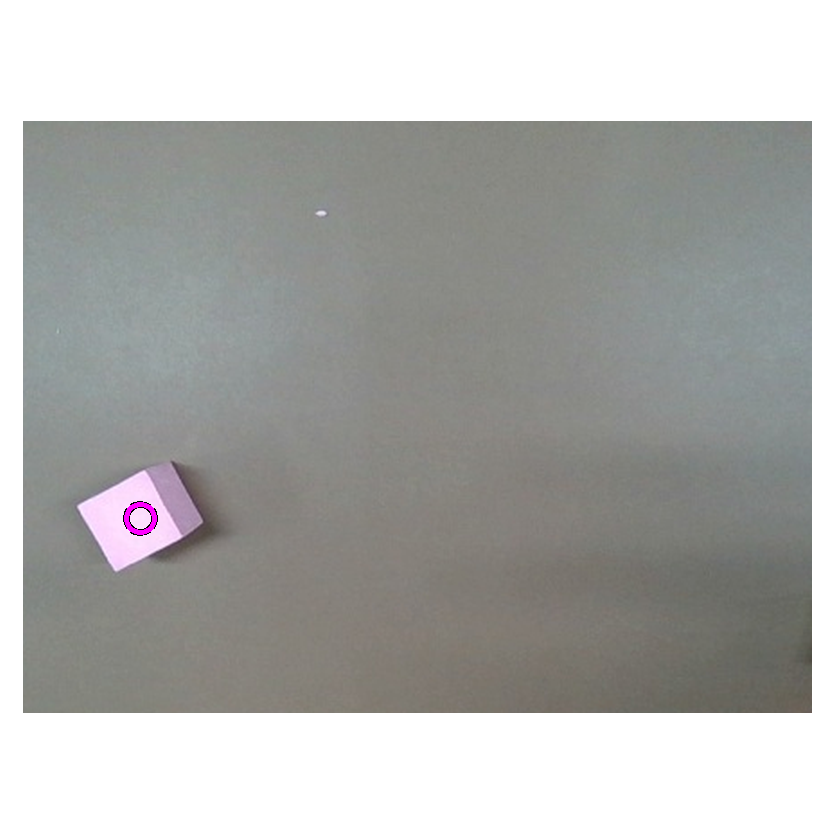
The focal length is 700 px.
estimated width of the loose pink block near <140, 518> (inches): 3
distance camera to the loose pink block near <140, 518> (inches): 21
